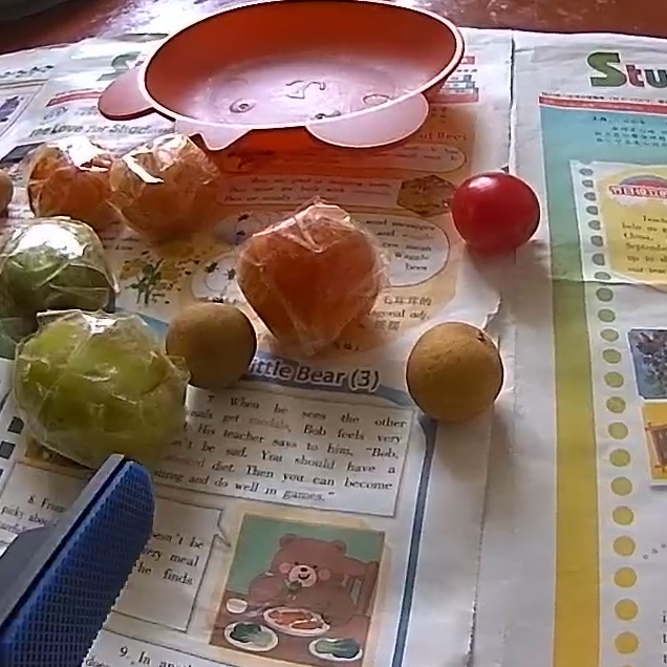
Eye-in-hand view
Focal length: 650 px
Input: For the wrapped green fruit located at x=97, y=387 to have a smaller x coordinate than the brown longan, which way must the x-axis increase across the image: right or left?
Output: right
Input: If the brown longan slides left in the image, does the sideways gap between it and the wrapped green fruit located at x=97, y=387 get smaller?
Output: yes
